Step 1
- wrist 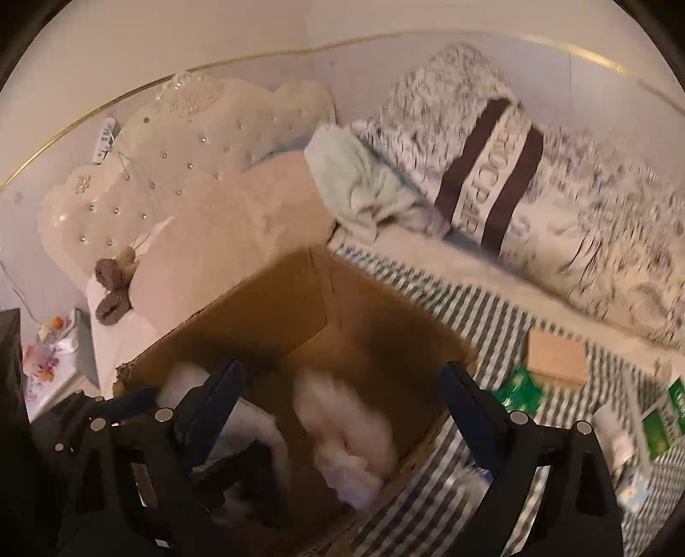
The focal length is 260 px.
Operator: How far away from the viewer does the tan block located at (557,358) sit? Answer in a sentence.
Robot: The z-distance from the camera to the tan block located at (557,358) is 262 mm.
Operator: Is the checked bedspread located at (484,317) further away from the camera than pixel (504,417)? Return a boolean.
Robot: true
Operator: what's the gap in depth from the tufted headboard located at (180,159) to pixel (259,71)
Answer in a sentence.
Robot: How much farther pixel (259,71) is than the tufted headboard located at (180,159) from the camera: 125 mm.
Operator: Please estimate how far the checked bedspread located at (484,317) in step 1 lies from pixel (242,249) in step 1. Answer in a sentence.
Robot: Pixel (242,249) in step 1 lies at a distance from the checked bedspread located at (484,317) in step 1 of about 418 mm.
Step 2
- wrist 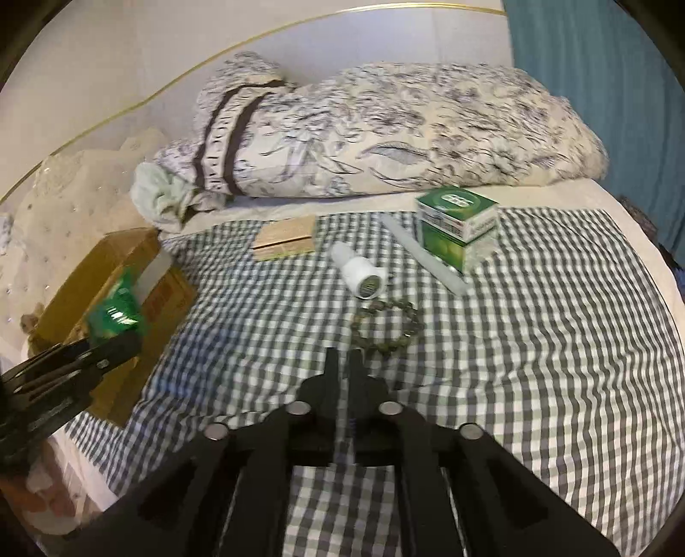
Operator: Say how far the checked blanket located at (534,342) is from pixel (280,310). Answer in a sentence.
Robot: The Euclidean distance from the checked blanket located at (534,342) to pixel (280,310) measures 311 mm.
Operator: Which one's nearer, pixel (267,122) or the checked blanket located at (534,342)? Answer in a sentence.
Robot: Of pixel (267,122) and the checked blanket located at (534,342), the one in front from the camera's view is the checked blanket located at (534,342).
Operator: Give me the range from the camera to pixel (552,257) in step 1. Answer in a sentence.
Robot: From the lens, pixel (552,257) in step 1 is about 315 mm away.
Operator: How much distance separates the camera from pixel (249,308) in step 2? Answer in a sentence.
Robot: The distance between the lens and pixel (249,308) in step 2 is 353 mm.
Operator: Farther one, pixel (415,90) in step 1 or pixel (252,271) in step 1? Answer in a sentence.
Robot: Of pixel (415,90) in step 1 and pixel (252,271) in step 1, the one with the larger depth is pixel (415,90) in step 1.
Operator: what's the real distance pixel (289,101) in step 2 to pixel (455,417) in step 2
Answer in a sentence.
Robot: The distance separating pixel (289,101) in step 2 and pixel (455,417) in step 2 is roughly 670 mm.
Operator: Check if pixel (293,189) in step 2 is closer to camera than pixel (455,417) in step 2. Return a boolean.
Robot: false
